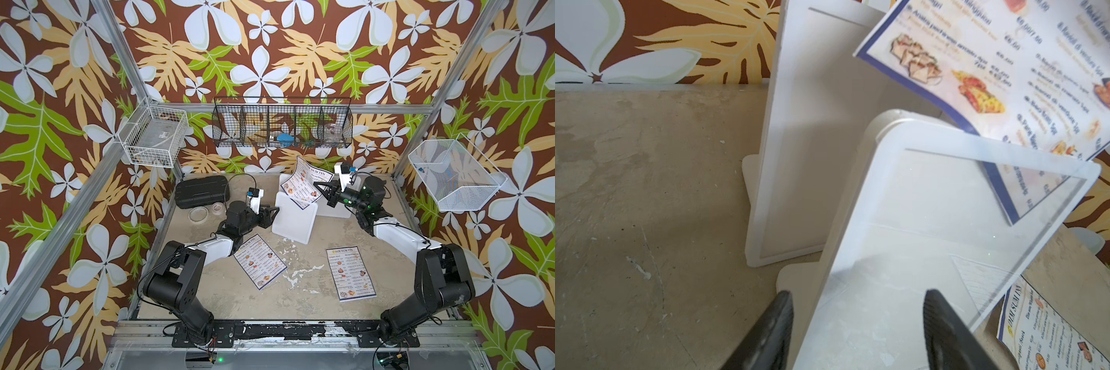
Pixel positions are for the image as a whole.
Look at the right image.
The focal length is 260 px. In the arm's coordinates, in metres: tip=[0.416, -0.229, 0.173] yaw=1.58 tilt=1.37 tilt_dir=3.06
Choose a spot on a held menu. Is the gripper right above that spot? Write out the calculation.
Held menu: pixel (1024, 51)
Spot straight below the gripper: (805, 365)
Gap right in the image: about 0.058 m
Gap up in the image: about 0.096 m
Image right, in the arm's axes = (cos(yaw), sin(yaw)) = (cos(1.58), sin(1.58)) = (-0.009, 1.000)
Image up, in the arm's axes = (-sin(yaw), cos(yaw)) = (-1.000, -0.009)
Move = gap right * image right + gap up * image up = 0.058 * (-0.009, 1.000) + 0.096 * (-1.000, -0.009) = (-0.097, 0.057) m
Goal = tip + move = (0.416, -0.229) + (-0.097, 0.057) = (0.319, -0.172) m
Distance to move = sqrt((-0.097)^2 + 0.057^2) = 0.113 m
Lined up (within 0.02 m)? 0.113 >= 0.02, so no
